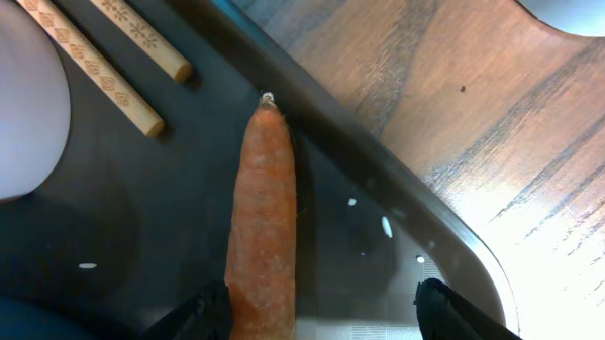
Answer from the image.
Best lateral move for the gripper to clear the carrot at x=260, y=270: right.
For the carrot at x=260, y=270 versus the black tray at x=127, y=212 in the camera frame, the vertical direction is down.
Left/right direction to push the carrot at x=260, y=270 to the black tray at x=127, y=212: left.
